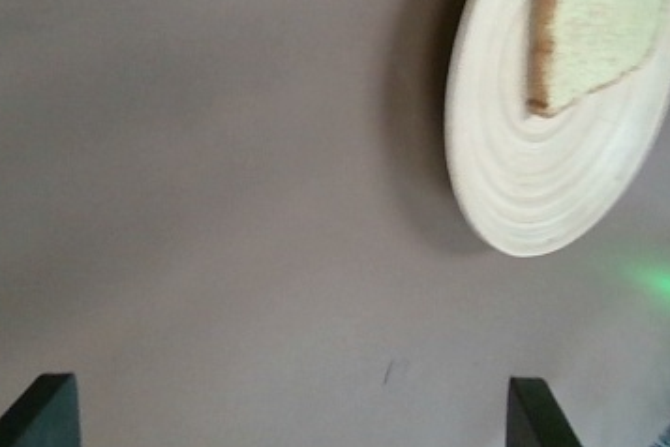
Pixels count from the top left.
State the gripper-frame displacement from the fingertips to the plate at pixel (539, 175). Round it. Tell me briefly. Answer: Should be 17 cm right, 0 cm up and 42 cm forward.
